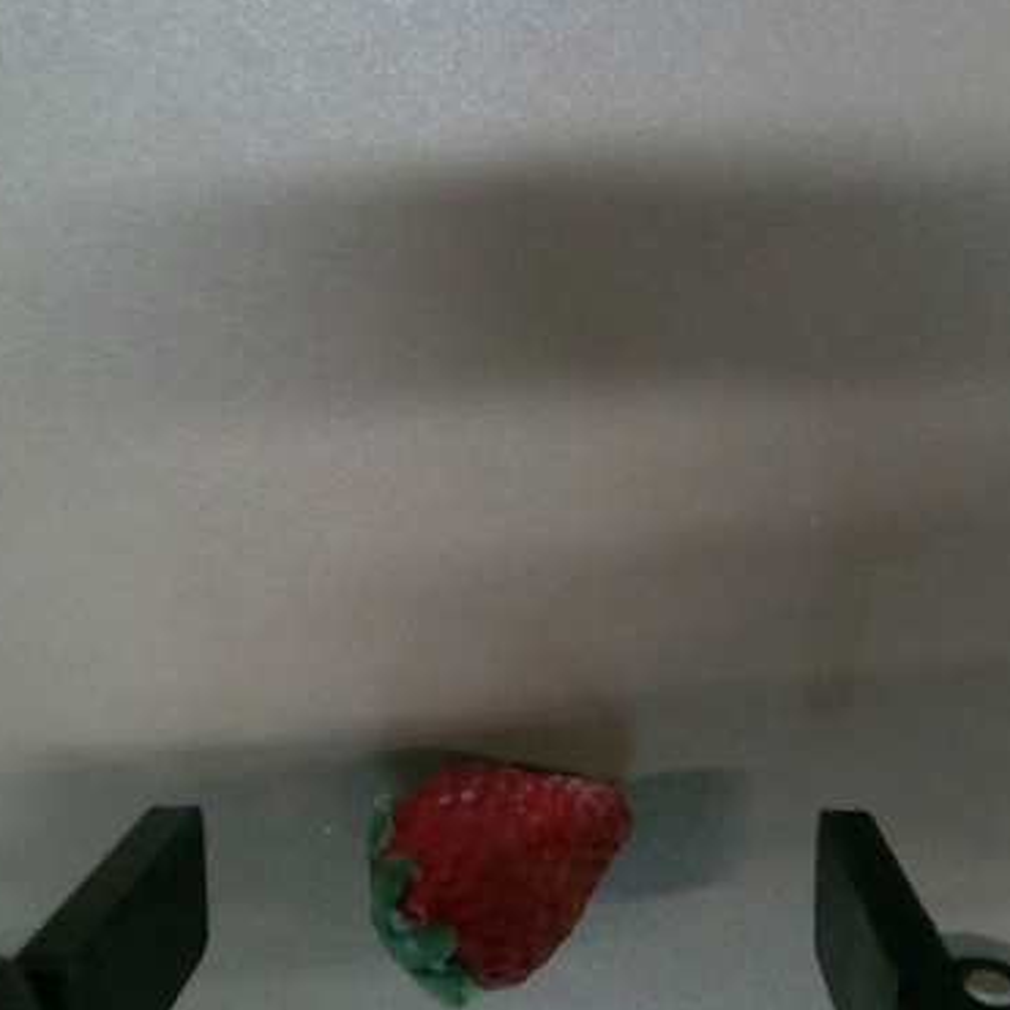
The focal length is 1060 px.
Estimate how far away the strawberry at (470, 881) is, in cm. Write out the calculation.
Actual size ≈ 3.2 cm
Edges: (369, 881), (601, 881)
Apparent size = 601 - 369 = 232 px
Depth = focal length * actual size / apparent size = 1060 * 3.2 / 232 = 14.6 cm
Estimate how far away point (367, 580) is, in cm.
14.9
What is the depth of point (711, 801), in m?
0.160
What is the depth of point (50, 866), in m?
0.164
